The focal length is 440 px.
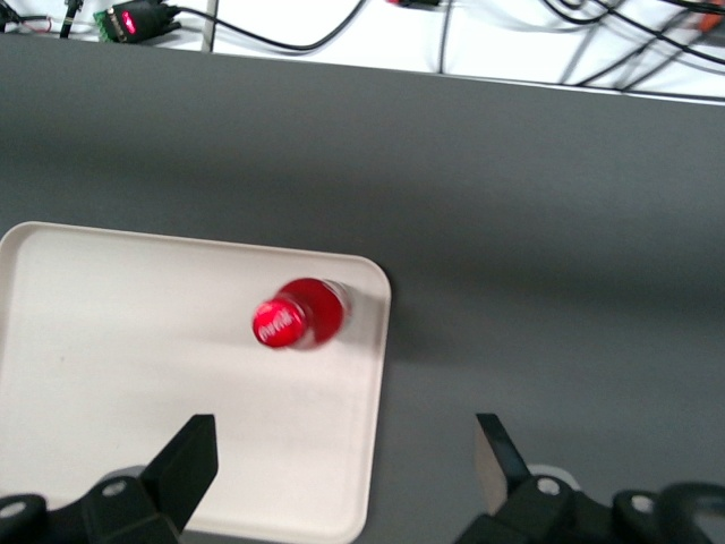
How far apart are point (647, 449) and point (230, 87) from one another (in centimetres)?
51.8

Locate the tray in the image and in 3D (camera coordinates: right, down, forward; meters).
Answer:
(125, 375), at (-0.229, 0.098, 0.410)

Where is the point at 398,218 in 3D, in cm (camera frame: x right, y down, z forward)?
(2.8, -5.1, 41.0)

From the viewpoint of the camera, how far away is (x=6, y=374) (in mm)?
413

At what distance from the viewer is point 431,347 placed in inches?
15.96

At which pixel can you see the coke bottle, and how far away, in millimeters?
(299, 317), 231 millimeters

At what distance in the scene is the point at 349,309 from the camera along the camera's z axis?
39.8cm

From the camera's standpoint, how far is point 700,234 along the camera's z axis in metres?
0.403

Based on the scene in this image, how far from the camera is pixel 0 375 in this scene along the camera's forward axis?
1.356ft

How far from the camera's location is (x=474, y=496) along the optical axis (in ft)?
1.313

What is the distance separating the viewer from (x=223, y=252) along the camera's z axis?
412 mm

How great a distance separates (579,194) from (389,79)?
0.209 meters

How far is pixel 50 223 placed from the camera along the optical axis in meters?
0.416

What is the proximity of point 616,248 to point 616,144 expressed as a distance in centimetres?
9.8

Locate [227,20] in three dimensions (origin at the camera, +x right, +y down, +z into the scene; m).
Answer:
(-0.138, -0.247, 0.425)

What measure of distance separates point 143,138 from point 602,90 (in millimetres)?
444

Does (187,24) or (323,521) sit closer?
(323,521)
